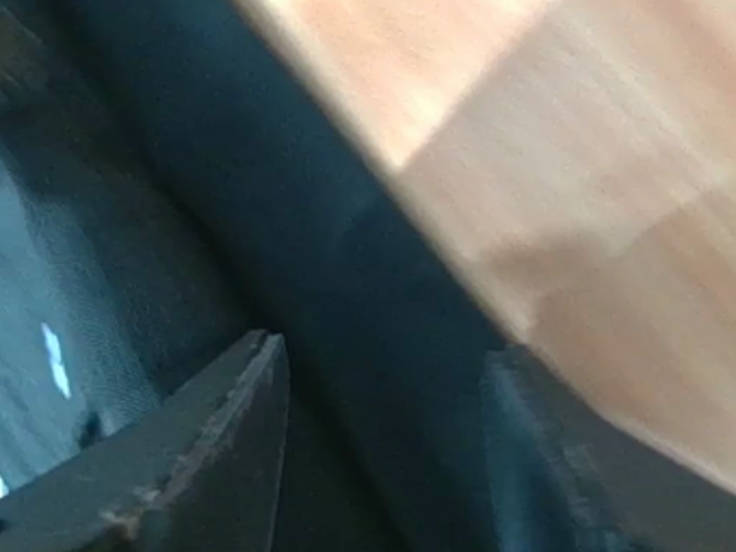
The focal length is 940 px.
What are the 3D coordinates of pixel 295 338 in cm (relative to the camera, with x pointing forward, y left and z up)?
(16.7, 1.3, -1.1)

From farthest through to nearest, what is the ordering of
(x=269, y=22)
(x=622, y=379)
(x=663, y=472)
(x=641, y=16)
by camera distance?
(x=269, y=22) → (x=622, y=379) → (x=641, y=16) → (x=663, y=472)

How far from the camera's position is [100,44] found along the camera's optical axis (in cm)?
17.4

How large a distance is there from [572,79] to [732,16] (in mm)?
24

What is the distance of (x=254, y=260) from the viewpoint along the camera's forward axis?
0.552 ft

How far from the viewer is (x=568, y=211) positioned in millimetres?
136

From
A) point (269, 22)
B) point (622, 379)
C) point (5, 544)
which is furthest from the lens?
point (269, 22)

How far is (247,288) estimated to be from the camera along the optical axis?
170 mm

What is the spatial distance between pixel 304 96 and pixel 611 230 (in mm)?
58

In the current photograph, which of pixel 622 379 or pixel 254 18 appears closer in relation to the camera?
pixel 622 379

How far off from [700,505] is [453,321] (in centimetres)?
7.4

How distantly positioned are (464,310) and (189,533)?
7.6 cm

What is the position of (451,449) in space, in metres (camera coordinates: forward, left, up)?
(0.155, -0.014, -0.028)

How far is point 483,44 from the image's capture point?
13.4cm

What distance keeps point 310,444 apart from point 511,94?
0.069 m

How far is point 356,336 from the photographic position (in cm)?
16.1

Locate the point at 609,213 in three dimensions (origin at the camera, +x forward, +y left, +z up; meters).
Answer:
(0.131, -0.034, 0.009)

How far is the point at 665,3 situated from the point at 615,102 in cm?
1.5

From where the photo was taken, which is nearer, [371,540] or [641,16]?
[641,16]

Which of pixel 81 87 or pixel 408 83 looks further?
pixel 81 87

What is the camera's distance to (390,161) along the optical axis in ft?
0.514

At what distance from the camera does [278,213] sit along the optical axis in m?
0.165

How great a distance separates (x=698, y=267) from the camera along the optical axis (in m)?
0.125
